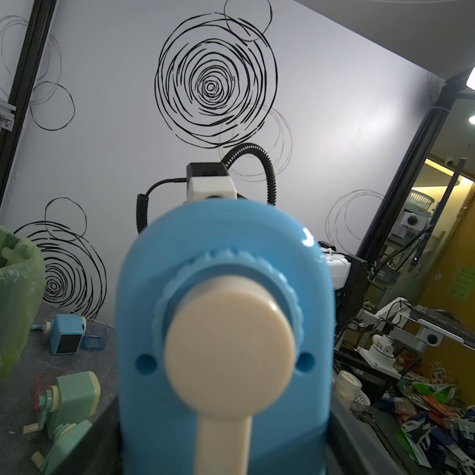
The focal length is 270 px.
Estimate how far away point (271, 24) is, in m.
0.684
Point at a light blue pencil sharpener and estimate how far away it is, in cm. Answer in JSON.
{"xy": [226, 292], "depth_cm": 5.9}
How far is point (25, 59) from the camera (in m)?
0.673
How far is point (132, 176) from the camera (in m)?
0.738
